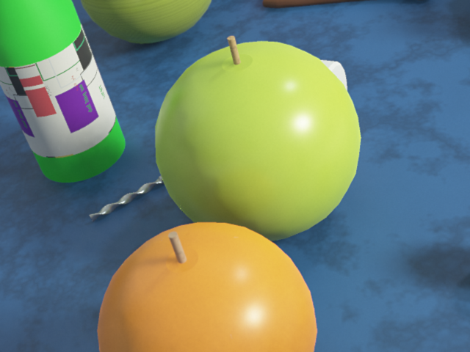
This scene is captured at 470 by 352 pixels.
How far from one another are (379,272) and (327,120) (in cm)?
5.9

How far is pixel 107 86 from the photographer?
0.429 meters

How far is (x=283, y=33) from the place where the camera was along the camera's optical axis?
1.418ft

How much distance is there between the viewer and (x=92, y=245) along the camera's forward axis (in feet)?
1.093

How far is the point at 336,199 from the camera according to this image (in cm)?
28.8

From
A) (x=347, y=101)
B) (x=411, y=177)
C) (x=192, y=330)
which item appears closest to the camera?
(x=192, y=330)

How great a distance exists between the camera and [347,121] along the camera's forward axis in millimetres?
282

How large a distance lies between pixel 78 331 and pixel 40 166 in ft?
0.351

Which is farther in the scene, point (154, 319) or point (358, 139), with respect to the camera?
point (358, 139)

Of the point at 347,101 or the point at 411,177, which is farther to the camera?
the point at 411,177

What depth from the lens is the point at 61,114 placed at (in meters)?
0.346

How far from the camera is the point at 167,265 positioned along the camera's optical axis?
225 millimetres

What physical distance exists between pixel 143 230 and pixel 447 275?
0.409 feet

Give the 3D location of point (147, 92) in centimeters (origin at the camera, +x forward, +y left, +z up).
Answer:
(41.6, 4.5, 4.3)

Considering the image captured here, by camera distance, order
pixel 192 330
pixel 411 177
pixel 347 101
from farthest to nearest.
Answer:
pixel 411 177 > pixel 347 101 > pixel 192 330

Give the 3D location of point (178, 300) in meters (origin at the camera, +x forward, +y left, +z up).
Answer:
(0.217, 0.015, -0.034)

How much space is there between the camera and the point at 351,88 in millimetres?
379

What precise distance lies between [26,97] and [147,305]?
0.154 metres

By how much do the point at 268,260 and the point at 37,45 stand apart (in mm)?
153

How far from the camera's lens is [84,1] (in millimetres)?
428

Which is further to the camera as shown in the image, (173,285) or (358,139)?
(358,139)

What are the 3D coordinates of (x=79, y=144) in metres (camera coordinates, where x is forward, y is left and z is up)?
(0.358, 0.069, 0.014)

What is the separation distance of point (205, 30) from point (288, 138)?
0.666ft
